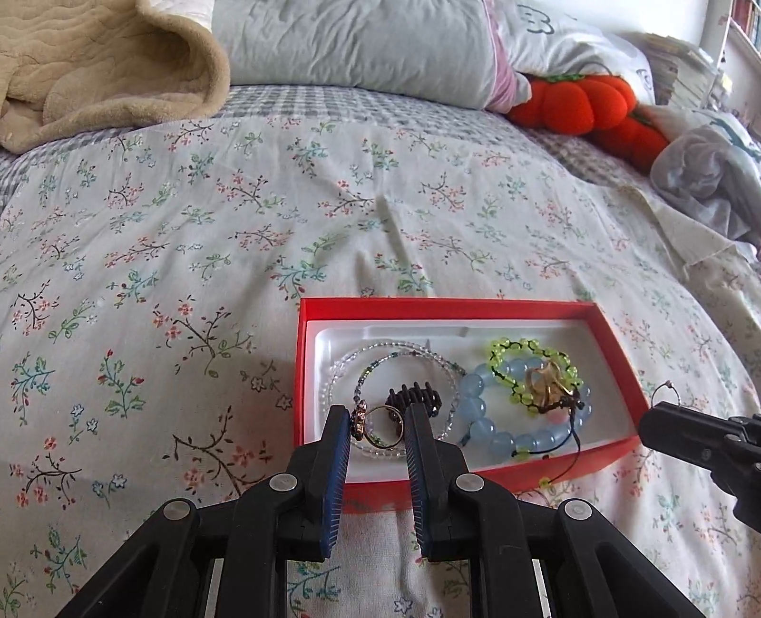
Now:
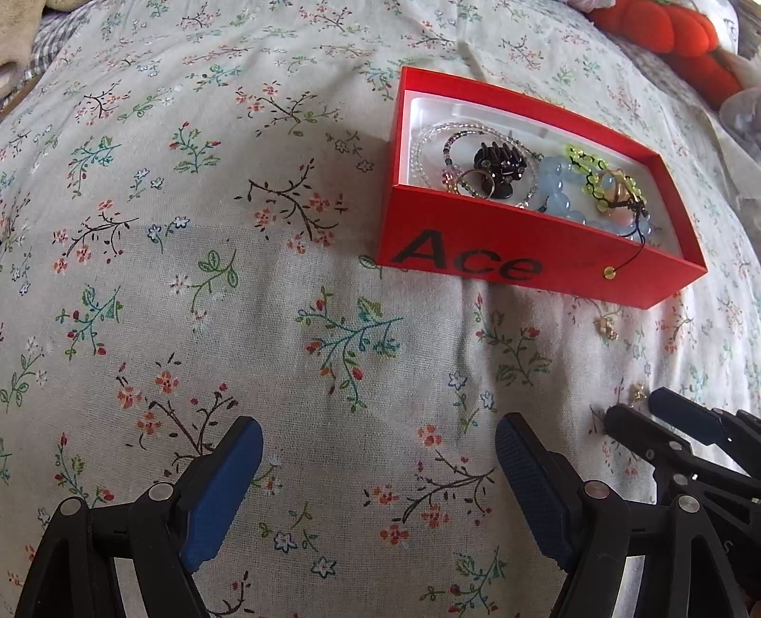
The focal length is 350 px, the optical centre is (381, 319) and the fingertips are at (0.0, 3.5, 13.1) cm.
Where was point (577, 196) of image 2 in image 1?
[503, 408]
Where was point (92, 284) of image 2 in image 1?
[55, 528]
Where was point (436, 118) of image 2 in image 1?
[346, 343]
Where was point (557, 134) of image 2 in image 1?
[479, 328]
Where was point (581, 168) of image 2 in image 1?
[505, 380]
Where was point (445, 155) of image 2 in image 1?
[355, 403]
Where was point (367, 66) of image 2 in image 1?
[280, 265]
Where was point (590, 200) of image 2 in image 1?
[519, 409]
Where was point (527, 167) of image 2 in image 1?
[445, 392]
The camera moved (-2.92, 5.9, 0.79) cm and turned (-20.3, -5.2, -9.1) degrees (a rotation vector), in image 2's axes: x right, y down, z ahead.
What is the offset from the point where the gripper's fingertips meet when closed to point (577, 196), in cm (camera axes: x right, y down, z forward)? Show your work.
Same point in image 1: (503, 408)
Lens distortion: too large to triangulate
Depth by eye ≈ 14.7 cm
Right of the camera ≈ 9.7 cm
Down from the camera ≈ -6.2 cm
From the fingertips = (right, down, depth) - fingertips = (9.7, -6.2, 14.7) - (0.0, 3.5, 13.1) = (9.7, -9.7, 1.6) cm
If I closed now, would that point be between the fingertips? no
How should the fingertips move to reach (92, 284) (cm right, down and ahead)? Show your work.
Same point in image 1: (55, 528)
Lens distortion: too large to triangulate
Depth by eye ≈ 13.4 cm
Right of the camera ≈ -15.0 cm
Down from the camera ≈ -1.8 cm
From the fingertips = (right, down, depth) - fingertips = (-15.0, -1.8, 13.4) - (0.0, 3.5, 13.1) = (-15.0, -5.3, 0.3) cm
If I closed now, would that point be between the fingertips? no
